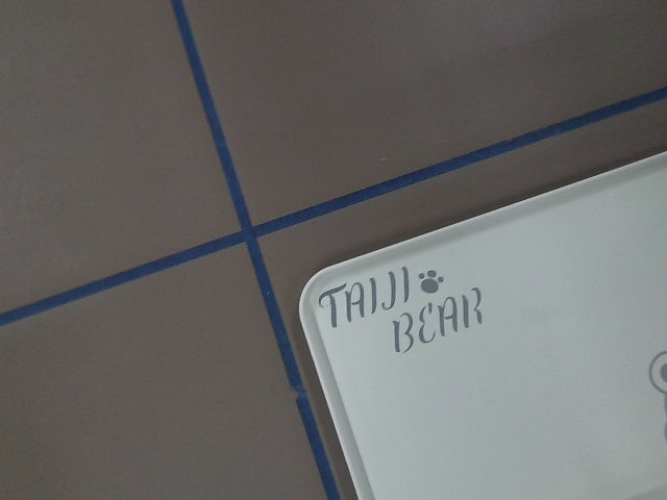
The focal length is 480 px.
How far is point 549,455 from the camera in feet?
1.280

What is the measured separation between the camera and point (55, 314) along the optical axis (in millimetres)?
406

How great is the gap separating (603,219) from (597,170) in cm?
4.3

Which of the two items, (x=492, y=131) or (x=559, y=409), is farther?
(x=492, y=131)

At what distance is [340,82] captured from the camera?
42.7 centimetres

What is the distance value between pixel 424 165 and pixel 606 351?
216 mm

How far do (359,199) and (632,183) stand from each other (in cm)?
23.4

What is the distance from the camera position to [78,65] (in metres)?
0.430

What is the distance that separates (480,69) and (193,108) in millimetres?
256

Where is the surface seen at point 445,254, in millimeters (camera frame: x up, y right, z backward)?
(-2, 94, -409)

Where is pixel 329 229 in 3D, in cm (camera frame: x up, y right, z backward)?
(2.0, -0.4, -41.3)

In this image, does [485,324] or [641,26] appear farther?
[641,26]

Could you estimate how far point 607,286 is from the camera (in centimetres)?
40.5

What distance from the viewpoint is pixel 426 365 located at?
399mm

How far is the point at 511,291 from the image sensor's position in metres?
0.405

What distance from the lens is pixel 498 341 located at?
1.314 ft

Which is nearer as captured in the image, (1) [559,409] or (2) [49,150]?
(1) [559,409]

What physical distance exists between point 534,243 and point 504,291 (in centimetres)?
4.8

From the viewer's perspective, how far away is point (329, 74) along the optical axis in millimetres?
428

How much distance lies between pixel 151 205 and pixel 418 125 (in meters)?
0.241

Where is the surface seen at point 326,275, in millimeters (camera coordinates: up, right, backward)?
(-19, -6, -401)
